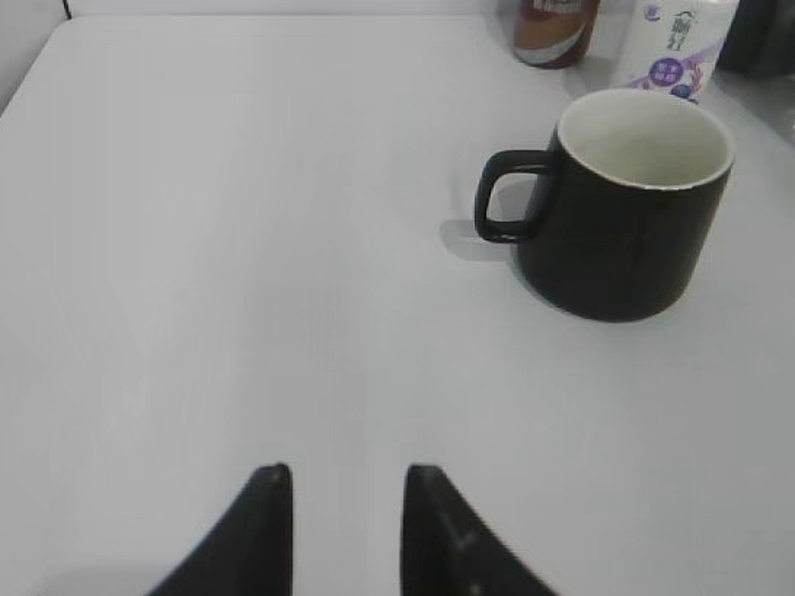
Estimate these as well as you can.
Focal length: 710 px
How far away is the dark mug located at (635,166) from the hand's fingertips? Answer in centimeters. 32.7cm
